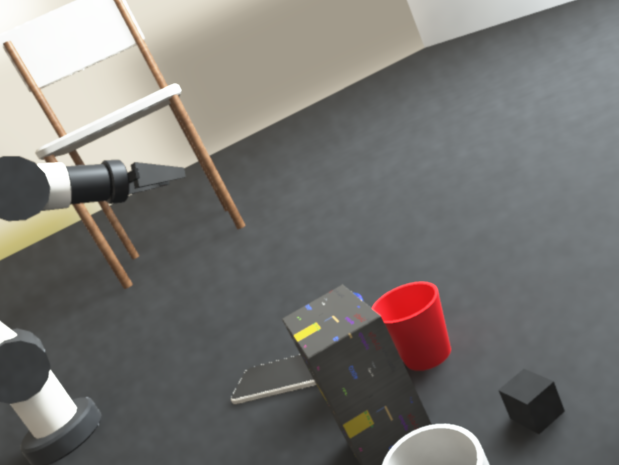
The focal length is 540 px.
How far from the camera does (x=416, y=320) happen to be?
1.877 ft

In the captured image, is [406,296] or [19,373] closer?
[406,296]

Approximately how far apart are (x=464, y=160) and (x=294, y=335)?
0.918 metres

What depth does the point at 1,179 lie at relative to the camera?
0.722 metres

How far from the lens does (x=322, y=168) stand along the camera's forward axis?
1.935 meters

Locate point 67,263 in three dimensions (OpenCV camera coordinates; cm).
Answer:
(-117.3, 15.0, 259.7)

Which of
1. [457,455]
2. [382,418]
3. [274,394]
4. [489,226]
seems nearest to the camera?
[457,455]

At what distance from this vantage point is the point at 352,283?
907 mm

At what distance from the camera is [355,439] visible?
1.457 feet

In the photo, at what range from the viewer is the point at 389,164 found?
5.078ft

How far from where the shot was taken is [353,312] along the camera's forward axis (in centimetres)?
45.5

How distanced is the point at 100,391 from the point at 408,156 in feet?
3.303

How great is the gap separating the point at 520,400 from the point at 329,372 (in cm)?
16.7

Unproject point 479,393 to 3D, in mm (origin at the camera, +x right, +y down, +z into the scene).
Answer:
(168, 159, 532)

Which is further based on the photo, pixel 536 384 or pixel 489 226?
pixel 489 226

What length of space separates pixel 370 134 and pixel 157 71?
83.4 cm

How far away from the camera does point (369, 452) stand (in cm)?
45.0
